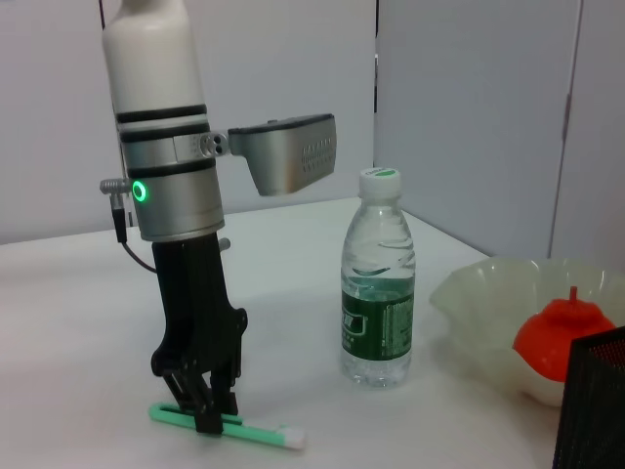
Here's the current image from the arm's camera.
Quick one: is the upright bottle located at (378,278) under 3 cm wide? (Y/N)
N

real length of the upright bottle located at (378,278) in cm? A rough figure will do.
18

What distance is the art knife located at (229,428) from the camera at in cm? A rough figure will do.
44

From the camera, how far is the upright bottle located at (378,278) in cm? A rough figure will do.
46

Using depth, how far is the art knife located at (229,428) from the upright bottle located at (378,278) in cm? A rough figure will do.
16

